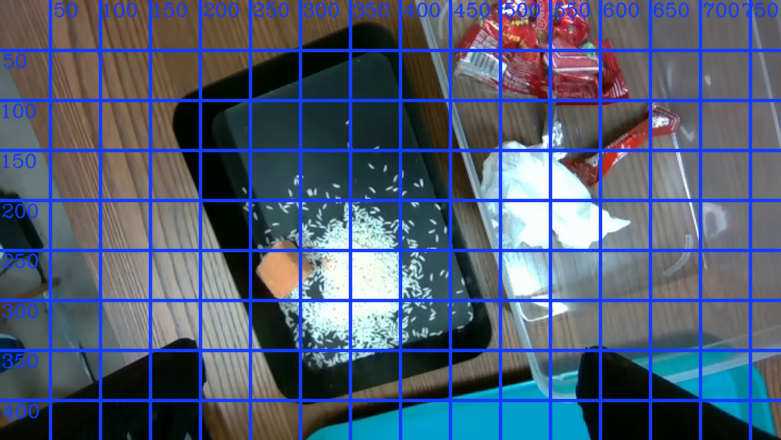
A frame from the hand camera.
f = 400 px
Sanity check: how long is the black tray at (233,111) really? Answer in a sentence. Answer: It's about 27.7 centimeters long.
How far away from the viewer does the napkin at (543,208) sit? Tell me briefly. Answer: Approximately 27.8 centimeters.
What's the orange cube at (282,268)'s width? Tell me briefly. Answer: Maybe 4.0 centimeters.
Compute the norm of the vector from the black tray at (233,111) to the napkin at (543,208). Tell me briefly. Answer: approx 26.3 centimeters
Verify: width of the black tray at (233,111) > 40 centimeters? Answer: No
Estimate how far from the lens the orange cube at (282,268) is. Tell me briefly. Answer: Roughly 33.2 centimeters from the viewpoint.
